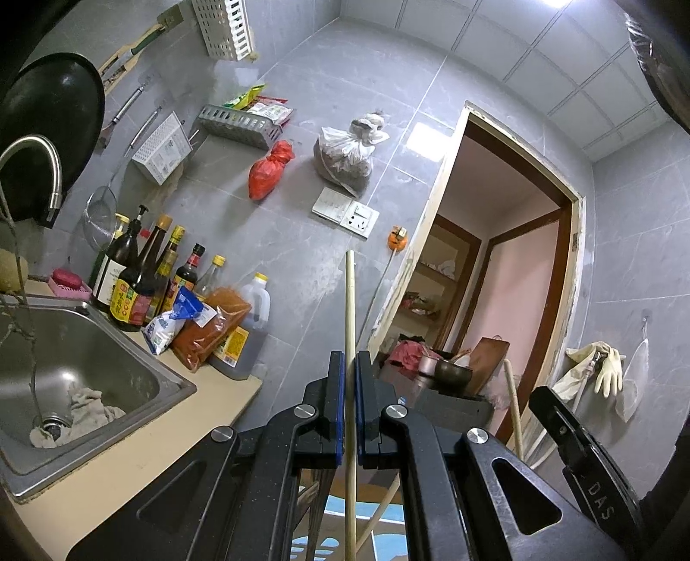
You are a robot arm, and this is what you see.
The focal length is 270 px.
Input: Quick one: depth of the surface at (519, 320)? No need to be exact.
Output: 128 cm, roughly.
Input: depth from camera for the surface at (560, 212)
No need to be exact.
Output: Roughly 99 cm from the viewpoint.
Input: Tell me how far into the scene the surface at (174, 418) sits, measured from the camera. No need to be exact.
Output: I'd say 29 cm.
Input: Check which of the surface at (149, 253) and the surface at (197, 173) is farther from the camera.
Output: It would be the surface at (197, 173).
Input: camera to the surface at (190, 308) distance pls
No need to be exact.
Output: Its depth is about 52 cm.
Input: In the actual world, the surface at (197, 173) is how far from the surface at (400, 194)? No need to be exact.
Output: That's roughly 63 cm.
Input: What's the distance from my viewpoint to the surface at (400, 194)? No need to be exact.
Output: Approximately 74 cm.
